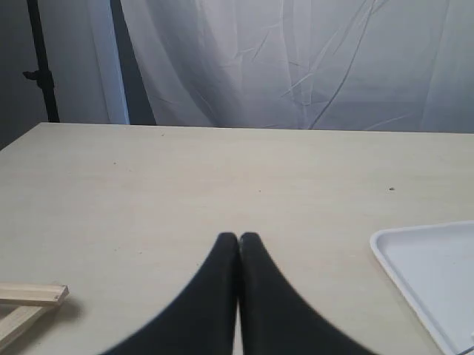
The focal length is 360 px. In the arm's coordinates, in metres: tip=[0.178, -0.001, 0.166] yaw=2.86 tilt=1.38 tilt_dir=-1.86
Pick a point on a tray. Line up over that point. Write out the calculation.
Tray: pixel (426, 270)
Going straight down, the gripper lands: below the image
Error right in the image ~ 0.194 m
Error up in the image ~ 0.174 m
Image right, in the arm's axes = (cos(yaw), sin(yaw)) = (cos(2.86), sin(2.86)) = (-0.961, 0.278)
Image up, in the arm's axes = (-sin(yaw), cos(yaw)) = (-0.278, -0.961)
Move = error right * image right + error up * image up = 0.194 * (-0.961, 0.278) + 0.174 * (-0.278, -0.961) = (-0.235, -0.113) m
Target = tip + move = (0.178, -0.001) + (-0.235, -0.113) = (-0.057, -0.114) m
Length of the move = sqrt((-0.235)**2 + (-0.113)**2) = 0.261 m
Already lined up (within 0.02 m)? 0.261 >= 0.02, so no
